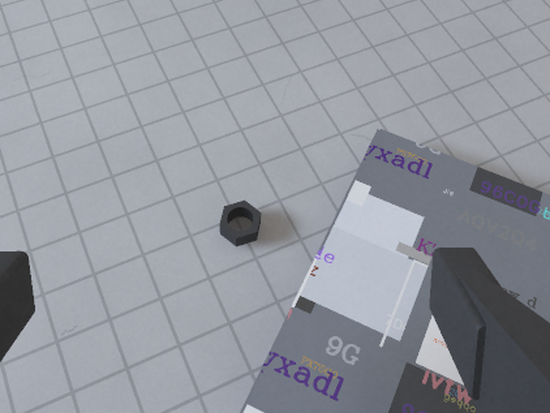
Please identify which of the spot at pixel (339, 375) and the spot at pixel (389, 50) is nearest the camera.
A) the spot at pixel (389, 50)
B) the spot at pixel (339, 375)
B)
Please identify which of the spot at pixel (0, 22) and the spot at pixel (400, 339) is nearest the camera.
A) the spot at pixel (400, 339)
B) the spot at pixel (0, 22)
A)
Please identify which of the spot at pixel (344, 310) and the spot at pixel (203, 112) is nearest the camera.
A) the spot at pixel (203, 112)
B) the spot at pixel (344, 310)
B)
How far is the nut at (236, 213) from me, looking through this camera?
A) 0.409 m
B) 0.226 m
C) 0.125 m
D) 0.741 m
B)
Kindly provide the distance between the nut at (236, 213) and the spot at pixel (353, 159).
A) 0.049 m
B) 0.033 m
A)
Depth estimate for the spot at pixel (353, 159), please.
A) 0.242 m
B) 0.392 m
A)
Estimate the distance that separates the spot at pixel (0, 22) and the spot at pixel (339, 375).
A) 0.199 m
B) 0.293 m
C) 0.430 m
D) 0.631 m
A)
